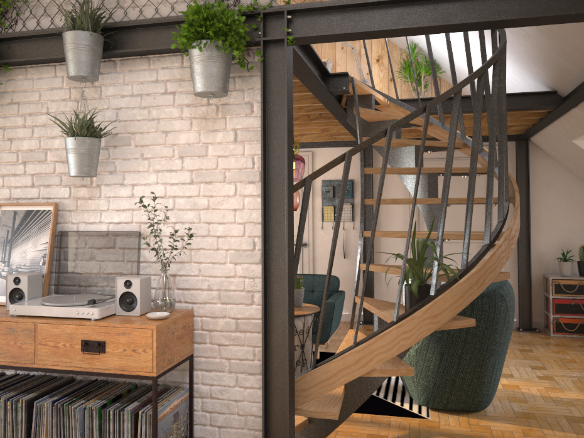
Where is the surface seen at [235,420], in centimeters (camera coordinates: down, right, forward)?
(105, -30, 295)

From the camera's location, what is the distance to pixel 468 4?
261 cm

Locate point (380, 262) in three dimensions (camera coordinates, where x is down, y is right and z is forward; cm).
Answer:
(58, 117, 746)

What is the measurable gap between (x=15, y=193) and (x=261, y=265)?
1588mm

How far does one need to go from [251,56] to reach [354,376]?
69.0 inches

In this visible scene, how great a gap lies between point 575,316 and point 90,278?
5.67m

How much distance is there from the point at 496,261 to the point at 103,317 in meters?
2.14

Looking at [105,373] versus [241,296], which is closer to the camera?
[105,373]

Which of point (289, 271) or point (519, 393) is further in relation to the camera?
point (519, 393)

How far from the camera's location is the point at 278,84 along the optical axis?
283 centimetres

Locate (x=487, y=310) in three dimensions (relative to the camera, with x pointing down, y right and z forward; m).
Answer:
(0.64, 1.38, 3.99)

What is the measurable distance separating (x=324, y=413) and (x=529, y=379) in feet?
9.08

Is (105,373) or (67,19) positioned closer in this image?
(105,373)

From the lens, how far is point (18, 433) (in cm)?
274

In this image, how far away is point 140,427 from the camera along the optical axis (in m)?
2.58

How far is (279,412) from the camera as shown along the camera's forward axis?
2.85 metres

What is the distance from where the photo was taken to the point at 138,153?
3.06 metres

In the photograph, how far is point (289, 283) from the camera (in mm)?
2806

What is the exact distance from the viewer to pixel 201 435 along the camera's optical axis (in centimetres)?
299

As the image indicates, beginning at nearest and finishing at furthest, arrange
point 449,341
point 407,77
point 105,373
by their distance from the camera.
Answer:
1. point 105,373
2. point 449,341
3. point 407,77

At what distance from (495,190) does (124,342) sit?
5690mm

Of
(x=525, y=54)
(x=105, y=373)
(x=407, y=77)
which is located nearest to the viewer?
(x=105, y=373)

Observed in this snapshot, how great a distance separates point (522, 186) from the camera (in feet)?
22.8
